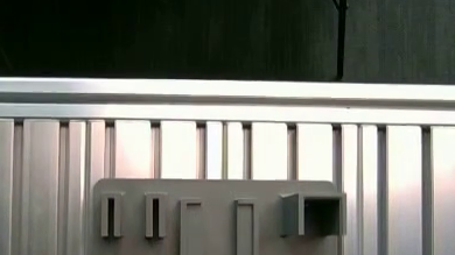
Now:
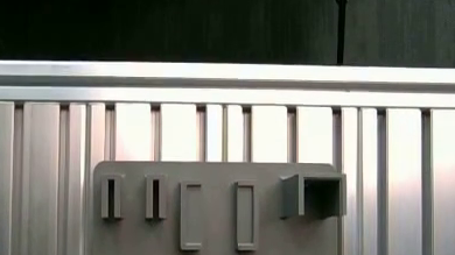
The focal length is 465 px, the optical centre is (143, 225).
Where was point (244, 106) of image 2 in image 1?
[244, 123]
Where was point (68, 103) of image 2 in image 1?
[67, 120]
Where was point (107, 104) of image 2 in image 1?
[107, 121]
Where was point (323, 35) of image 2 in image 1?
[323, 40]
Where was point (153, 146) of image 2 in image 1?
[153, 163]
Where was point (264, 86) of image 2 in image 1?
[264, 103]
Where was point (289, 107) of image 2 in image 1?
[290, 124]
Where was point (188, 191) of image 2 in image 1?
[188, 209]
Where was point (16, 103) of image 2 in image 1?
[16, 120]
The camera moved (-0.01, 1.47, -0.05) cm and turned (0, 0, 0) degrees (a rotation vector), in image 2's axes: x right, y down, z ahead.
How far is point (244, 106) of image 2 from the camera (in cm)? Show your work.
Same point in image 1: (244, 123)
Lens distortion: small
With the camera's turn undone = (244, 123) rotated by (0, 0, 0) degrees = (244, 123)
Disparity in y = 123 - 106 = 17 px
Pixels from centre = 123 - 225 = -102 px
Depth = (focal length * move down - pixels from centre * move ahead) / disparity = (465 * 1.47 - (-102) * (-0.05)) / 17 = (683.55 - 5.1) / 17 = 678.45 / 17 = 39.9 cm
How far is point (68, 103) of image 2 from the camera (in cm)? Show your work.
Same point in image 1: (67, 120)
Lens distortion: small
With the camera's turn undone = (67, 120) rotated by (0, 0, 0) degrees = (67, 120)
Disparity in y = 120 - 103 = 17 px
Pixels from centre = 120 - 225 = -105 px
Depth = (focal length * move down - pixels from centre * move ahead) / disparity = (465 * 1.47 - (-105) * (-0.05)) / 17 = (683.55 - 5.25) / 17 = 678.3 / 17 = 39.9 cm
